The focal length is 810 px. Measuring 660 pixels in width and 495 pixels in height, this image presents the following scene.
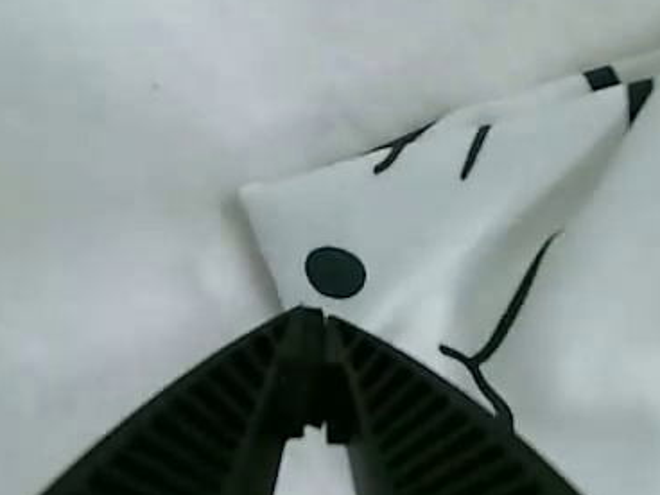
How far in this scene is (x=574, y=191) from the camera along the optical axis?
145mm

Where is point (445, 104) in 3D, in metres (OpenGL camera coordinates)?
(0.020, 0.025, -0.140)

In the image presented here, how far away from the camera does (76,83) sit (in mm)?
142

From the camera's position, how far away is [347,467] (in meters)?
0.17

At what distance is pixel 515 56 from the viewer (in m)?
0.14

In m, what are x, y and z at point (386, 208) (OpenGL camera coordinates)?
(0.010, 0.007, -0.148)

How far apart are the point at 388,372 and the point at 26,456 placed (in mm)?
95

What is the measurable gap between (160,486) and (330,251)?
0.214 ft

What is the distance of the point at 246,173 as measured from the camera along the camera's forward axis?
0.15 m

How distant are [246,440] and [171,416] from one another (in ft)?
0.04

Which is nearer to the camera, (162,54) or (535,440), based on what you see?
(162,54)

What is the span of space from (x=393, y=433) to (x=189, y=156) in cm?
6.7

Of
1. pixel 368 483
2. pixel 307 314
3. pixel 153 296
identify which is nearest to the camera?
pixel 368 483

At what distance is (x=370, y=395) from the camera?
11.1 centimetres

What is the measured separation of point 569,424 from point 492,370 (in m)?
0.02

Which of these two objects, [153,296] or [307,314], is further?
[153,296]

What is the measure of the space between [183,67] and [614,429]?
111 millimetres

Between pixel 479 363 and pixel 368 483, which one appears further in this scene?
pixel 479 363

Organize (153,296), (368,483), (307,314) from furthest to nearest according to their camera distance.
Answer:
(153,296) → (307,314) → (368,483)

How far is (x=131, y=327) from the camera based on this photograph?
0.527ft

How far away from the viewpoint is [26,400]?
0.17 m

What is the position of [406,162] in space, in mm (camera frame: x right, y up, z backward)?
(14, 15, -144)

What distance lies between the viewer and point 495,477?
0.310ft
